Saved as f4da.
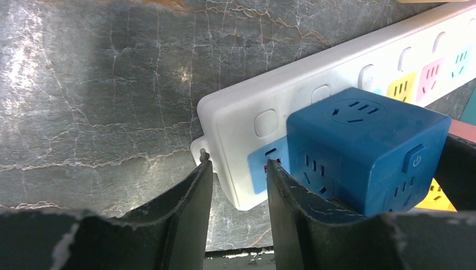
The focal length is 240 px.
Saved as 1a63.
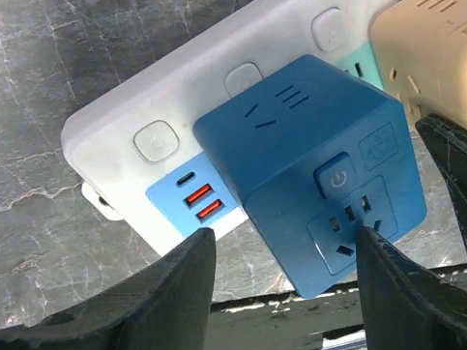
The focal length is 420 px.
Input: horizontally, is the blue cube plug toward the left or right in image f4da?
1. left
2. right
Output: 2. right
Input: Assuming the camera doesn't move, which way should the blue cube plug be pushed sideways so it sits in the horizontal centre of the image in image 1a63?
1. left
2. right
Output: 1. left
